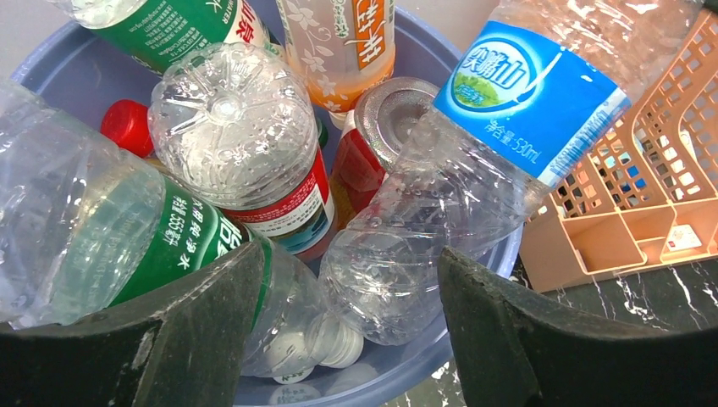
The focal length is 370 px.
Question: If I'm looking through this camera, how far away is the blue bin at 83,75? No need to be exact. Use a full sentence.
Answer: The blue bin at 83,75 lies at roughly 174 mm from the camera.

Question: How far does the blue label at 537,103 sit from the gripper fingertips? No need to be exact. Reply in plain English.
Answer: Straight-line range from the fingertips to the blue label at 537,103: 86 mm.

Question: What side-to-side motion aligns the claw with the blue bin at 83,75? No need to be exact. Use a full sentence.
Answer: The left/right displacement of the blue bin at 83,75 relative to the tool tip is 128 mm to the left.

